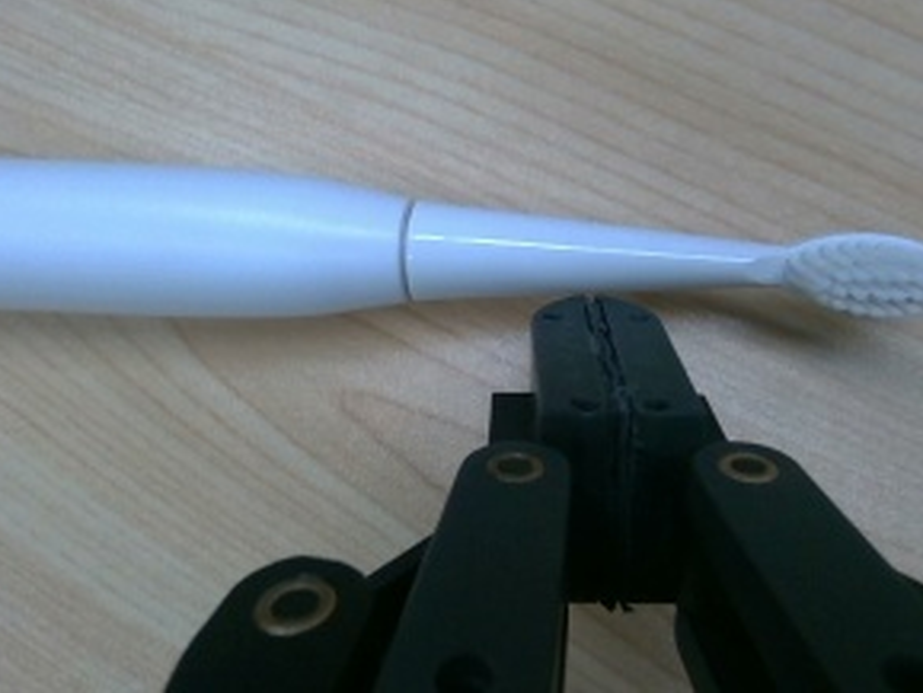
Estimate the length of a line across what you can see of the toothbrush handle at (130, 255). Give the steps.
True span ≈ 2.4 cm
Endpoints: (129, 311), (134, 167)
Span in the image = √((134 - 129)² + (311 - 167)²) = 144 px
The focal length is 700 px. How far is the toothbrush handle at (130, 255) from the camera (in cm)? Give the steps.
Depth = focal length · true span / span in the image = 700 · 2.4 / 144 = 11.7 cm
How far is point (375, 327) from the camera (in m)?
0.120
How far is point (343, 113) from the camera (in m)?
0.132
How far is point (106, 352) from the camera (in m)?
0.121
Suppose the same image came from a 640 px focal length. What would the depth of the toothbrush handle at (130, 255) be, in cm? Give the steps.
Depth = focal length · true span / span in the image = 640 · 2.4 / 144 = 10.7 cm
